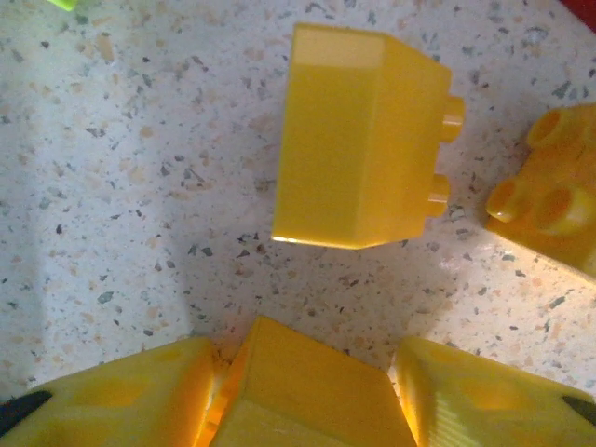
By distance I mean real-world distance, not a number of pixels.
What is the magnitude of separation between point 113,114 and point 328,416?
0.078m

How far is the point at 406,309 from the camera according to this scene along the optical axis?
91mm

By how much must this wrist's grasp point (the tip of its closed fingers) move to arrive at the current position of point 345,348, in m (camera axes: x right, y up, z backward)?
(0.011, 0.002, 0.000)

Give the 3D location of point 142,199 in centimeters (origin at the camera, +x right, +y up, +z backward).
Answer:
(-3.7, 0.6, -8.7)

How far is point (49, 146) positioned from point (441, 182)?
0.089m

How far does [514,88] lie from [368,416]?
0.077 metres

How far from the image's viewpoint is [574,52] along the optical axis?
79mm

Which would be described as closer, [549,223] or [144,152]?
[549,223]

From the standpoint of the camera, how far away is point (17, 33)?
3.13 inches

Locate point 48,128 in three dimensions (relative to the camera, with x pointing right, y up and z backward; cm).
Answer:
(-5.8, 2.2, -8.3)

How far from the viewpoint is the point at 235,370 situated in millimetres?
77

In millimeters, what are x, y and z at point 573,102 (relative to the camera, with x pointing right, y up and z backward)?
(62, 27, -81)

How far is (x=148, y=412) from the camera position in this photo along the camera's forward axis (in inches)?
2.33

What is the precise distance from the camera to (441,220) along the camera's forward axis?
0.087 metres

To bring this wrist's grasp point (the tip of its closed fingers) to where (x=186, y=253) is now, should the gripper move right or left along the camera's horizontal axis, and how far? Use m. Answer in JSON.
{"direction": "left", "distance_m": 0.029}

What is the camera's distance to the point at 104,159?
85 mm

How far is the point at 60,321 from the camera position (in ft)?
0.306

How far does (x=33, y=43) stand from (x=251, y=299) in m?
0.077

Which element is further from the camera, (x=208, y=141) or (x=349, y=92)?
(x=208, y=141)

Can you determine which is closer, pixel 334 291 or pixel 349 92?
pixel 349 92

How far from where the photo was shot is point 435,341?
9.3 centimetres

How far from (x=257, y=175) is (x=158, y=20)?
0.131 ft

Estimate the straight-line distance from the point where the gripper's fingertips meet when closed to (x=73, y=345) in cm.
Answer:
6.1

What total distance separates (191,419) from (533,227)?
0.080m
